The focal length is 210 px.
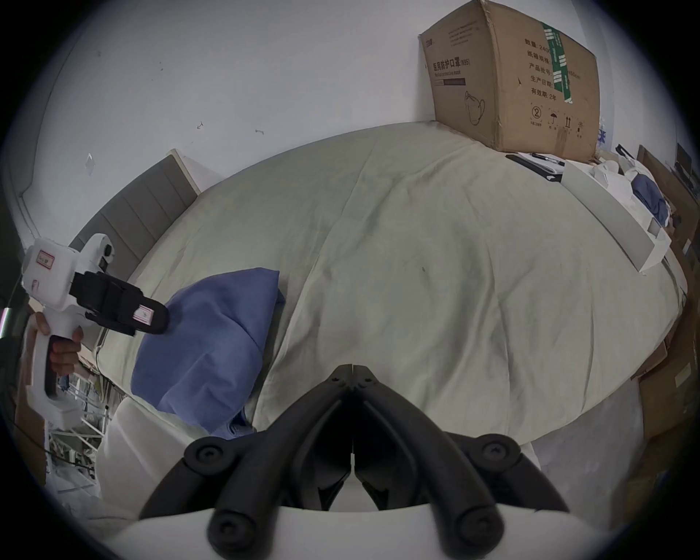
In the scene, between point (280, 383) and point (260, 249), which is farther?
point (260, 249)

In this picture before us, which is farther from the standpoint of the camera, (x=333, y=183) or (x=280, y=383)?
(x=333, y=183)

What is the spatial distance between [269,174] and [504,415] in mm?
858

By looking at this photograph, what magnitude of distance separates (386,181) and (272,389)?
0.40 m

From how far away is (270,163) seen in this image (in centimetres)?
82.3

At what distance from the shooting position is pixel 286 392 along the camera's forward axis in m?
0.17

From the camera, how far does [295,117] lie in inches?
32.79

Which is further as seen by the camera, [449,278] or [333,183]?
[333,183]

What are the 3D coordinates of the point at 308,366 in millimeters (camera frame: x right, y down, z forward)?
(-38, 81, 182)

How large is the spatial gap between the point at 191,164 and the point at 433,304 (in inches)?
60.52

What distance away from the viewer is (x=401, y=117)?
0.83 m

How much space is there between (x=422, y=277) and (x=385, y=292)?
44mm

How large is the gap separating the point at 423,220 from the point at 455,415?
24.2 cm

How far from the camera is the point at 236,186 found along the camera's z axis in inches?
28.94

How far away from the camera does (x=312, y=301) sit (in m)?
0.23

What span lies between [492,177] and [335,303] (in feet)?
1.29

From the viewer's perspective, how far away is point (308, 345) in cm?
19.6

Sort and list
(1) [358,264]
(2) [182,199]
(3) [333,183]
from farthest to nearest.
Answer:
1. (2) [182,199]
2. (3) [333,183]
3. (1) [358,264]

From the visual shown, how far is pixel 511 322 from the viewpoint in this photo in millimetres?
156

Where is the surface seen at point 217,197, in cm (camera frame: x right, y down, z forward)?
(-57.7, -36.4, 74.0)

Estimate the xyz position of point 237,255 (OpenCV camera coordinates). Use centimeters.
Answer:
(-20.5, -4.6, 34.4)

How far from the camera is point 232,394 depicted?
147 millimetres

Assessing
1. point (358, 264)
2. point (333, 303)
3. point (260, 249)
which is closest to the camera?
point (333, 303)
